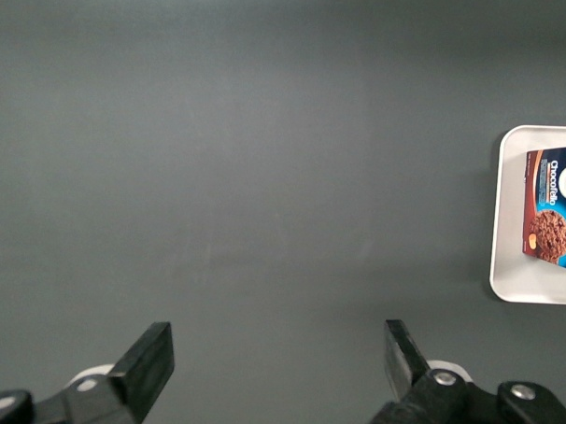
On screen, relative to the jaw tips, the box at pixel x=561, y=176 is higher.
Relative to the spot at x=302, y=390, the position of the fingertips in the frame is higher.
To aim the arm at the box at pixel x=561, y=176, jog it 338mm to the right and 40mm up.
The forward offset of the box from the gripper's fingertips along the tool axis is 294mm.
